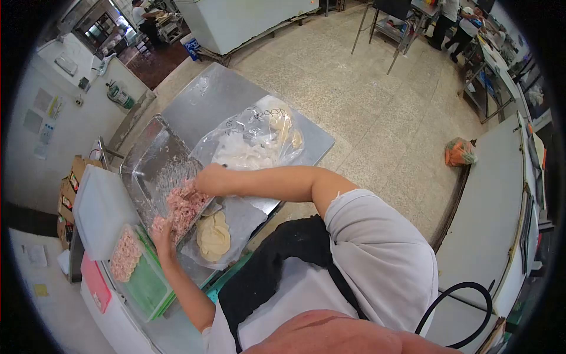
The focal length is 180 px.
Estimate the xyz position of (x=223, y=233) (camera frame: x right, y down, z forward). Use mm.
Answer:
(-184, 168, 526)

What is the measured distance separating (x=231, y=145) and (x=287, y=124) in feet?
0.57

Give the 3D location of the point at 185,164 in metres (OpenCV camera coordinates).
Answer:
(-0.356, -0.052, 0.601)

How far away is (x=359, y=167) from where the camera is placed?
4.568ft

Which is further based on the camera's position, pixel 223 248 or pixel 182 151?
pixel 182 151

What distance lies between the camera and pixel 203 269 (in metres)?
0.52

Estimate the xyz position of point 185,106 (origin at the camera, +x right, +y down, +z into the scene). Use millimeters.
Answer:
(-432, -327, 683)

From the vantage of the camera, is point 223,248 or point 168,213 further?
point 168,213

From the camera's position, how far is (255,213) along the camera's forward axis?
54.8 centimetres

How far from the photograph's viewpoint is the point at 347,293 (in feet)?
0.51

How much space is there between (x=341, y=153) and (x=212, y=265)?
1262mm

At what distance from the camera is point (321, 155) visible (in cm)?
58.0

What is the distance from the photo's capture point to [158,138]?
2.117 ft

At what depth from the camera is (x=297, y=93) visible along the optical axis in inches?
62.90

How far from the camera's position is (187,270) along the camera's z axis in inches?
20.57

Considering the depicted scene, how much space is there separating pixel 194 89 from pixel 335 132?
45.27 inches

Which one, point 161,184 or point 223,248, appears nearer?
point 223,248

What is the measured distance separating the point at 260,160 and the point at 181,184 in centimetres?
31.8

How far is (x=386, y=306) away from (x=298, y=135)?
1.698ft

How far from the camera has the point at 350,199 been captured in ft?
0.84

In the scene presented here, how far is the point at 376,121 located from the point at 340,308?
168.5 centimetres
